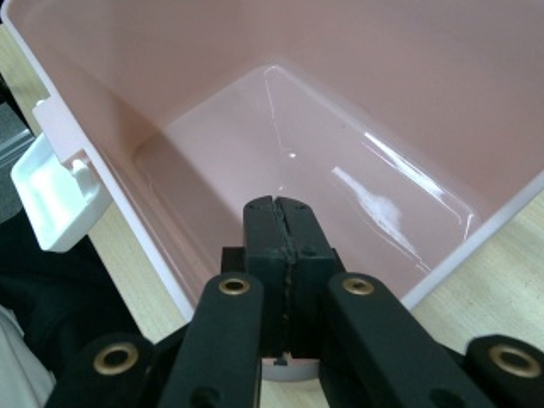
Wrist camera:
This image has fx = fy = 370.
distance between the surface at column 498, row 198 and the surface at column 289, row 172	11.9 centimeters
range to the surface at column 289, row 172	24.9 centimeters
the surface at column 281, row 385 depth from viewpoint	18.7 centimeters
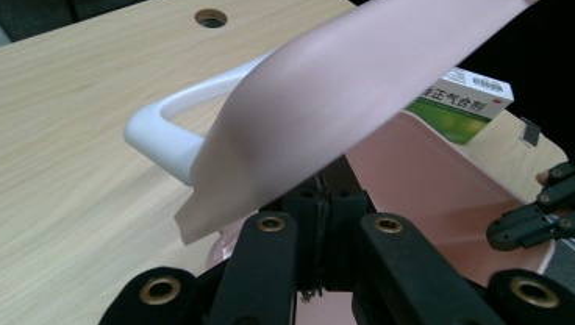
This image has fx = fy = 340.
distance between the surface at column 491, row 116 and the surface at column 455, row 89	6.3 centimeters
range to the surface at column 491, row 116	41.3 centimeters
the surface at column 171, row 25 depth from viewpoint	48.7 centimeters
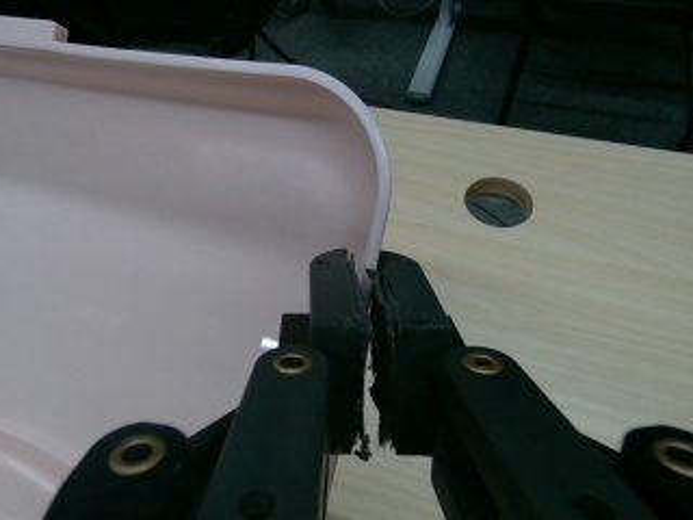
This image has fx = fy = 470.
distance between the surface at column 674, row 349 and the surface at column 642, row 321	2.2 centimeters
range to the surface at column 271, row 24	164.4 centimeters
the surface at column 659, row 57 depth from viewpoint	146.0 centimeters
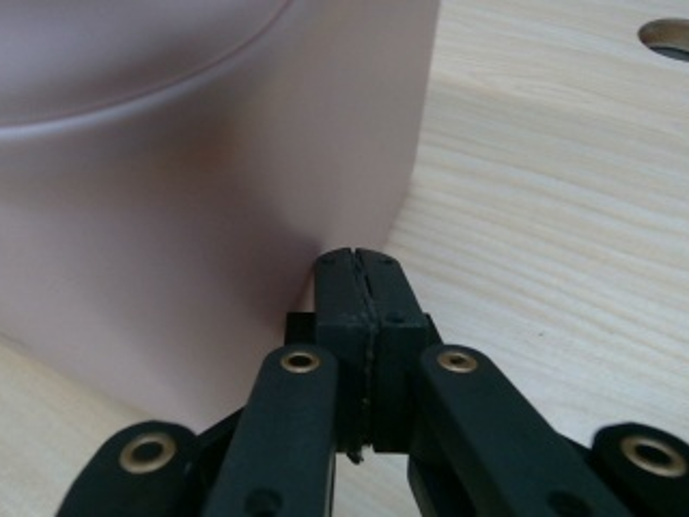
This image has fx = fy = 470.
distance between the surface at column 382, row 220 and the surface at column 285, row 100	11.5 centimeters
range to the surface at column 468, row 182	21.5 centimeters
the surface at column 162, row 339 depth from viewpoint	8.4 centimeters
